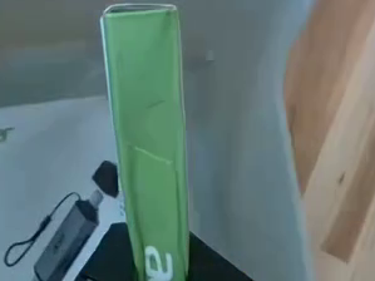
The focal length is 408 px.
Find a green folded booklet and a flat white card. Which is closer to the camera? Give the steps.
Green folded booklet: at (147, 189), depth: about 7.7 cm
Flat white card: at (26, 207), depth: about 17.5 cm
Comparison: 7.7 < 17.5
Closer to the camera: green folded booklet
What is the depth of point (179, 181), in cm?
7.7
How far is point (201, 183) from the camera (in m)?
0.200
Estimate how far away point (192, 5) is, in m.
0.156
